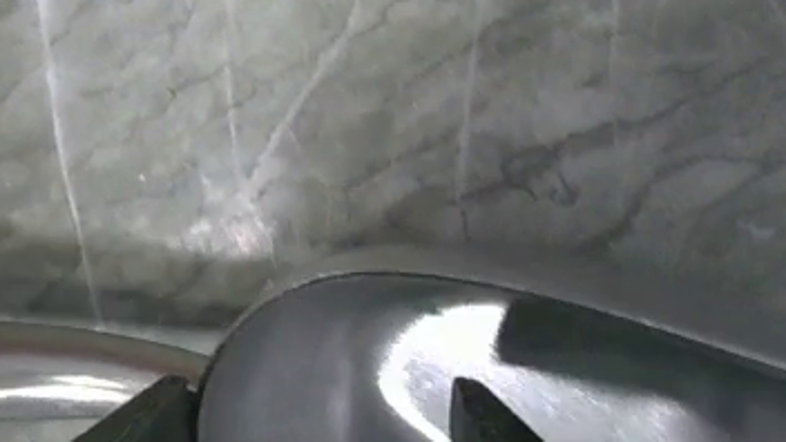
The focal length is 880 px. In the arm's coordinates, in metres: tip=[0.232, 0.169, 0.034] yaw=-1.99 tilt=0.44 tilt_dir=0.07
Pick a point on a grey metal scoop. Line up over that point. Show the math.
Grey metal scoop: pixel (767, 436)
Where the gripper would land: (334, 368)
Error right in the picture ≈ 0.075 m
Error up in the picture ≈ -0.009 m
Picture right, in the arm's axes = (cos(yaw), sin(yaw)) = (cos(-1.99), sin(-1.99)) = (-0.407, -0.913)
Picture up, in the arm's axes = (-sin(yaw), cos(yaw)) = (0.913, -0.407)
Move = error right × picture right + error up × picture up = 0.075 × (-0.407, -0.913) + (-0.009) × (0.913, -0.407) = (-0.039, -0.065) m
Goal = tip + move = (0.232, 0.169) + (-0.039, -0.065) = (0.193, 0.104) m
Length of the move = √((-0.039)² + (-0.065)²) = 0.076 m
Lined up to begin with (within 0.02 m)? 0.076 ≥ 0.02, so no
